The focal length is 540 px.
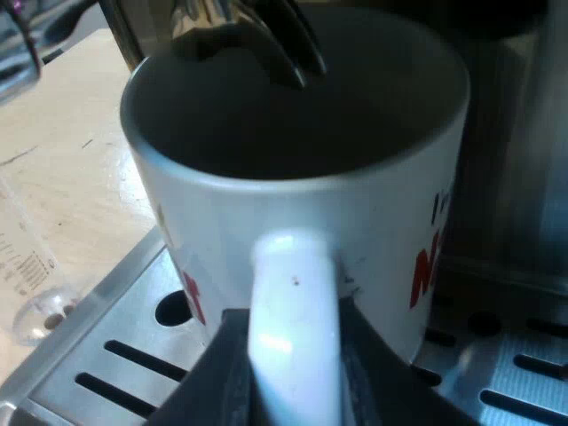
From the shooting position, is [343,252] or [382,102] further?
[382,102]

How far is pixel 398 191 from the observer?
113 millimetres

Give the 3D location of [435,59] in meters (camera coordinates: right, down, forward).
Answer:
(0.037, -0.042, 0.141)

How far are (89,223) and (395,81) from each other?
272mm

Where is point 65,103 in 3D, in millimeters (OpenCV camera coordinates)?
(-215, -114, 519)

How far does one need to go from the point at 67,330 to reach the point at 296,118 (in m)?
0.130

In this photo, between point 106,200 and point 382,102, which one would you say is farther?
point 106,200

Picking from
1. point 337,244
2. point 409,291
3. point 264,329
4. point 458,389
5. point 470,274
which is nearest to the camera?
point 264,329

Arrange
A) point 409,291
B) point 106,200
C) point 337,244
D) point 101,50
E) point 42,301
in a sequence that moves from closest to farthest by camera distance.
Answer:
point 337,244
point 409,291
point 42,301
point 106,200
point 101,50

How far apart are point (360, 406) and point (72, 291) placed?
242 millimetres

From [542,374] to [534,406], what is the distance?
11 millimetres

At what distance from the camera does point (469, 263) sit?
20.1 cm

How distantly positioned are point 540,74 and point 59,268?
23.7 cm

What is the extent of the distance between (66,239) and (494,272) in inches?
10.85

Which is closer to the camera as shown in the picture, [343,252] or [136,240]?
[343,252]

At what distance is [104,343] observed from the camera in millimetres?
210

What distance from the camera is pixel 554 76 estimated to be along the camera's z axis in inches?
5.62

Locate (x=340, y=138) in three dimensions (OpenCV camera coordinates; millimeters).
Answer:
(16, -28, 177)

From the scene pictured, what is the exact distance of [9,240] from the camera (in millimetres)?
254

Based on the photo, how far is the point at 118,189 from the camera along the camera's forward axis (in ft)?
1.284

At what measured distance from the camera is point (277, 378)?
0.090 meters

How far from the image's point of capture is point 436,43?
14.0 cm

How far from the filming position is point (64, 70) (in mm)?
582
